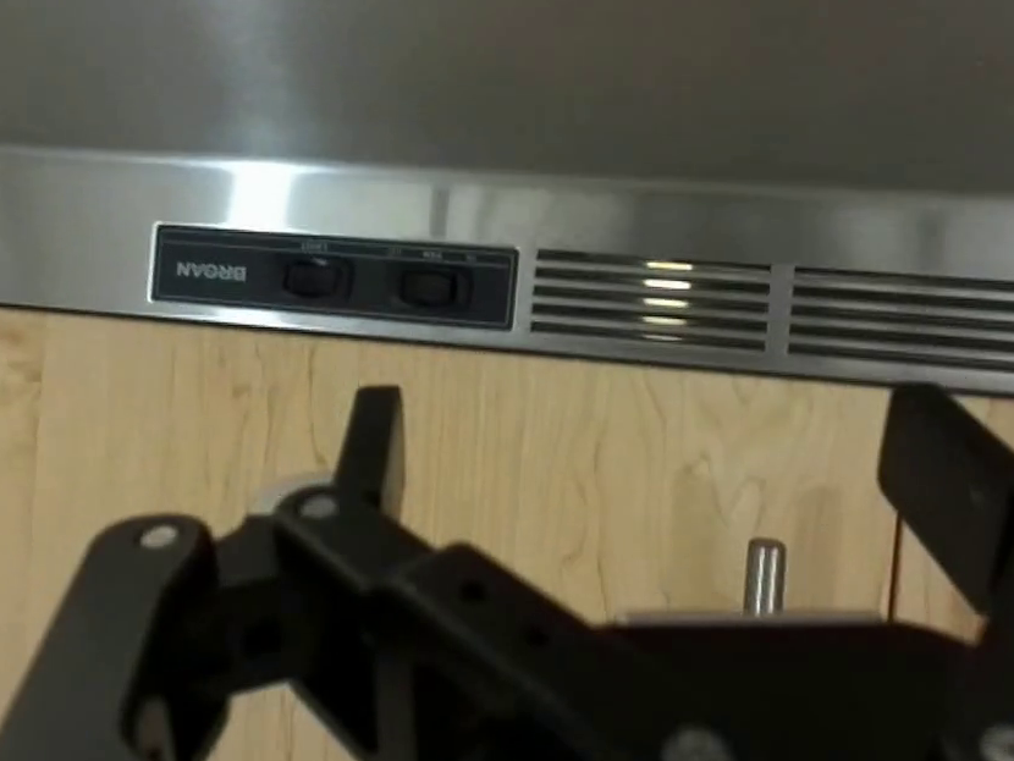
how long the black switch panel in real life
About 0.143 m
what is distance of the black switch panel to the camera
About 0.334 m
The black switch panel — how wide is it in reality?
About 0.029 m
